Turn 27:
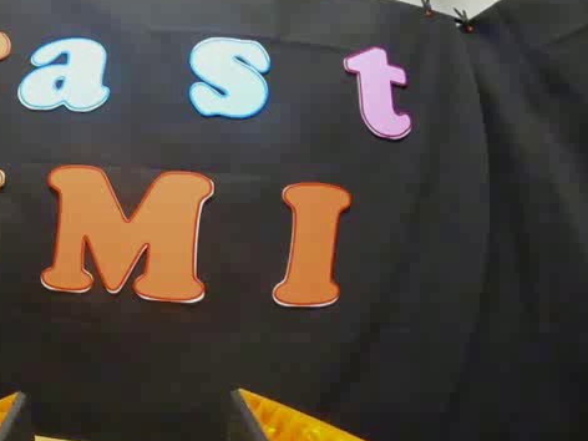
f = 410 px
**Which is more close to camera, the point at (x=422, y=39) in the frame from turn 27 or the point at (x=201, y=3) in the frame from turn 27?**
the point at (x=201, y=3) in the frame from turn 27

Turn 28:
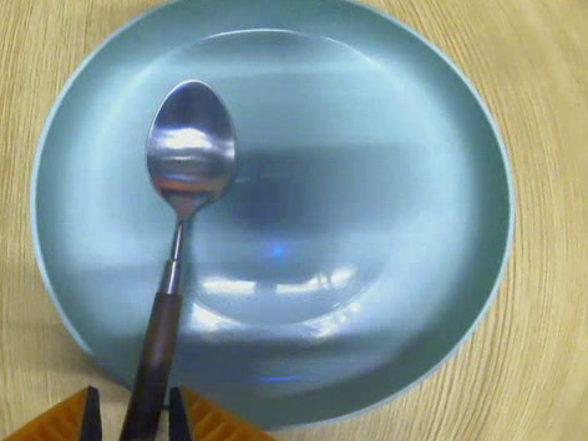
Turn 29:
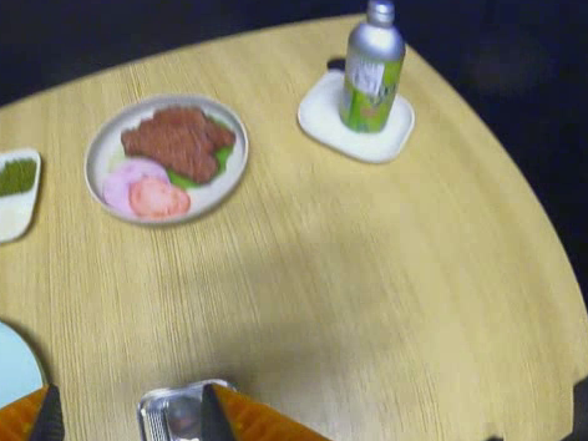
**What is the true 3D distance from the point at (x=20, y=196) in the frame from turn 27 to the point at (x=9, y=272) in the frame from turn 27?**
208 mm

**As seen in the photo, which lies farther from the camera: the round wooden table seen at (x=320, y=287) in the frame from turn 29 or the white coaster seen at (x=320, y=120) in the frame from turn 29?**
the white coaster

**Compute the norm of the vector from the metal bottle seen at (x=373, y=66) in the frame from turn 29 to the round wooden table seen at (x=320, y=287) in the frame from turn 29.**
248 mm

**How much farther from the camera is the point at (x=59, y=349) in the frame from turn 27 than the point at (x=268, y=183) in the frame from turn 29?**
311 mm

